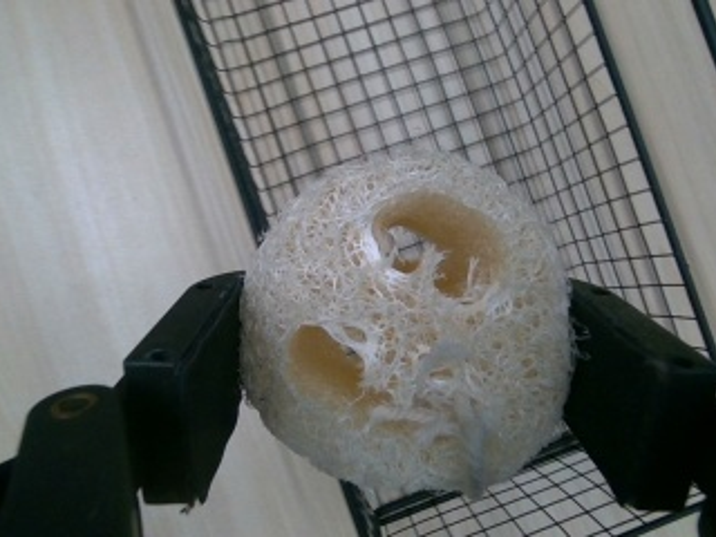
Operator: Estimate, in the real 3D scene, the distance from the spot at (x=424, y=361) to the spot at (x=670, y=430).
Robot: It's about 3.4 cm.
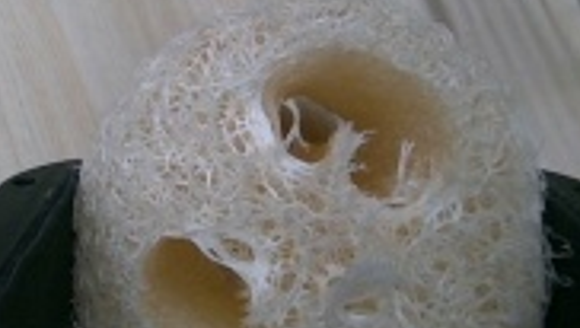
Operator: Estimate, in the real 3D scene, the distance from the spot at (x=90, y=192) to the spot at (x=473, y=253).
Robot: It's about 4.2 cm.
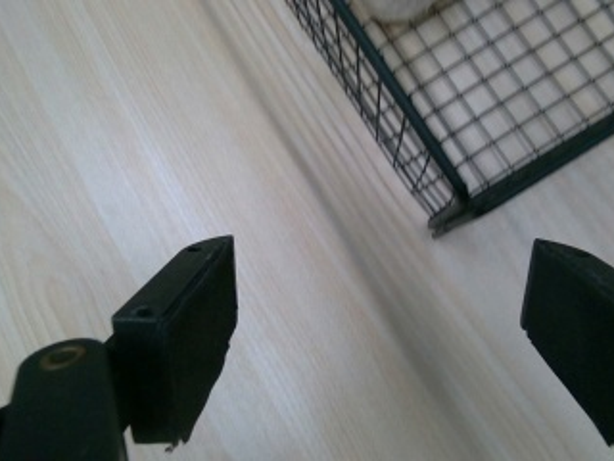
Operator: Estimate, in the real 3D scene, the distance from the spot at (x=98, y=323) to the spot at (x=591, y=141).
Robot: It's about 22.9 cm.
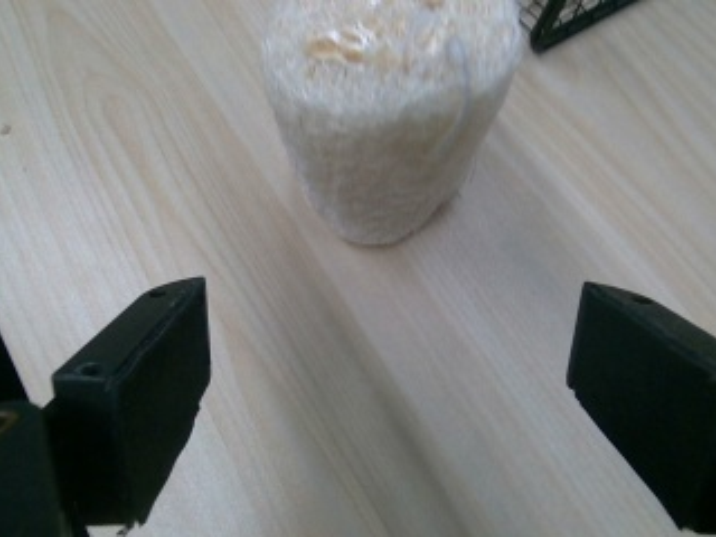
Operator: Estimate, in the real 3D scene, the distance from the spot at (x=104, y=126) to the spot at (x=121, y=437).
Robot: It's about 16.0 cm.
